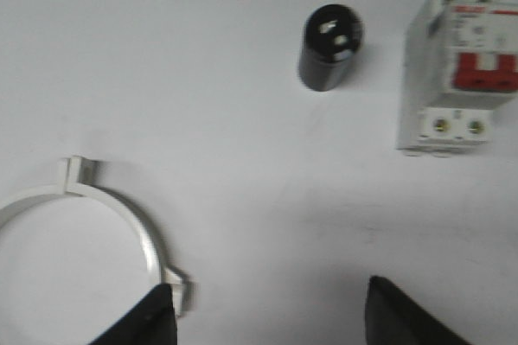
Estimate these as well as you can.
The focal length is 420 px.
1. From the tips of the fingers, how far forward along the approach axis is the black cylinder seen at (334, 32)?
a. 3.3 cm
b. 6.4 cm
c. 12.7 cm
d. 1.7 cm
c
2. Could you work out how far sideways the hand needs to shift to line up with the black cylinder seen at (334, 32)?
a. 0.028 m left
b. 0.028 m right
b
